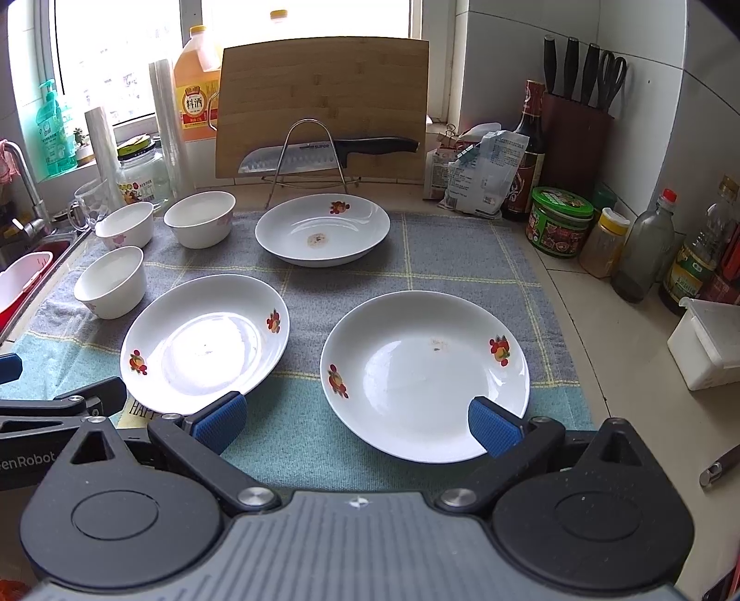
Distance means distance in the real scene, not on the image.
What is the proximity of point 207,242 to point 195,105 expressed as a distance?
12.98 inches

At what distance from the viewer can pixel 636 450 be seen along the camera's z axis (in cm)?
6.0

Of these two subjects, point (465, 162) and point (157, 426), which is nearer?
point (157, 426)

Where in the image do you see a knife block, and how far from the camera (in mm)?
(576, 130), 406 mm

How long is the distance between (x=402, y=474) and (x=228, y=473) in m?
0.213

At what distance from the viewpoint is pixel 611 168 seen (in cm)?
41.8

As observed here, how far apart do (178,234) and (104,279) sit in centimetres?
12.6

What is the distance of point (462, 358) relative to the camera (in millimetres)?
321

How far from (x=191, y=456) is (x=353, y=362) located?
24.7 cm

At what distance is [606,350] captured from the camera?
0.330 meters

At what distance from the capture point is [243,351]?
1.073 ft

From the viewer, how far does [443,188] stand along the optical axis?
553 millimetres

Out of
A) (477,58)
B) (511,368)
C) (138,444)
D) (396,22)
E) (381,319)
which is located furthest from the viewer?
(396,22)

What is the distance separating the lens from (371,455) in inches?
10.19

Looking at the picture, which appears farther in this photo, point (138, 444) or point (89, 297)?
point (89, 297)

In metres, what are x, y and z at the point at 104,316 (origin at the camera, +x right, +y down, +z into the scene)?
(-0.317, -0.001, 0.346)

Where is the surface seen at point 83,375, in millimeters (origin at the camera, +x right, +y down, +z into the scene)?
(-315, 66, 299)

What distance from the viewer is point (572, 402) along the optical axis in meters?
0.283
